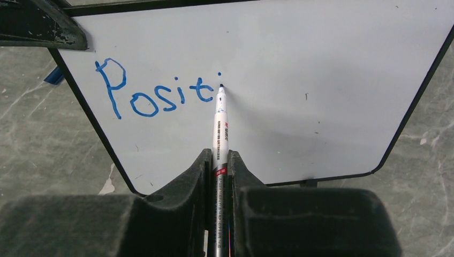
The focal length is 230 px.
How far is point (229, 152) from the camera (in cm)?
14.3
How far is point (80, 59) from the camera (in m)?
0.170
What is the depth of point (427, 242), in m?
0.295
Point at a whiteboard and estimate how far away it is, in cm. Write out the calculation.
Location: (320, 63)
Opposite edges: (87, 107), (424, 78)
Size in the image = √((424 − 87)² + (107 − 78)²) = 338 px
Real size ≈ 29.0 cm
Depth = focal length × real size ÷ size in the image = 230 × 29.0 ÷ 338 = 19.7 cm
